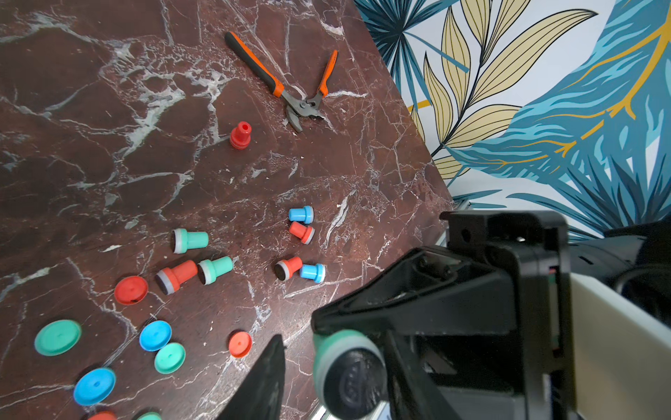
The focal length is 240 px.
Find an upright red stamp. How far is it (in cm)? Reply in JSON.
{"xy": [240, 135], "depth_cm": 32.1}
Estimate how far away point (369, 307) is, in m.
0.102
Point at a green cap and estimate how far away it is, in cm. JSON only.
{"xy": [170, 357], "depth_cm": 24.9}
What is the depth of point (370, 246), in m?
0.445
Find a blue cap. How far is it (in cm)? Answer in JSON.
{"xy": [155, 335], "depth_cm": 24.7}
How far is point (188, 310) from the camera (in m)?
0.269
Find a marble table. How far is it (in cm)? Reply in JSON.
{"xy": [108, 108], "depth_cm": 27.1}
